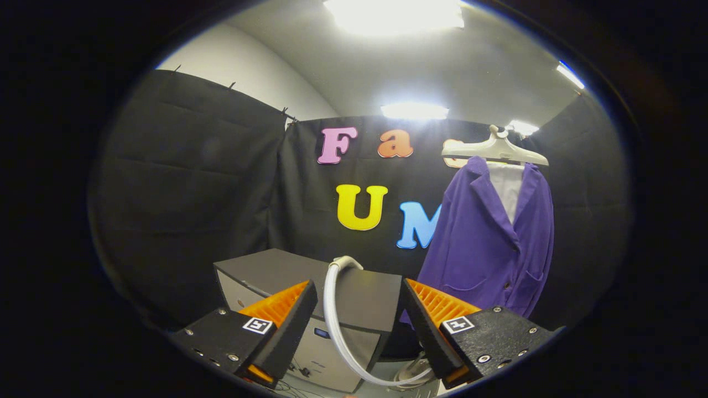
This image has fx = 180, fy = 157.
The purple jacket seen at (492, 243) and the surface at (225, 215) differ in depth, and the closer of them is the purple jacket seen at (492, 243).
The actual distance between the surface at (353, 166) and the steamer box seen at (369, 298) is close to 0.882 m.
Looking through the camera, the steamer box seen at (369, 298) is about 0.371 m away.
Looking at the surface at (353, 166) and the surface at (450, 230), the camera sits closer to the surface at (450, 230).
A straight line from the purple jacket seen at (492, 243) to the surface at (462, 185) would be 0.187 m long.
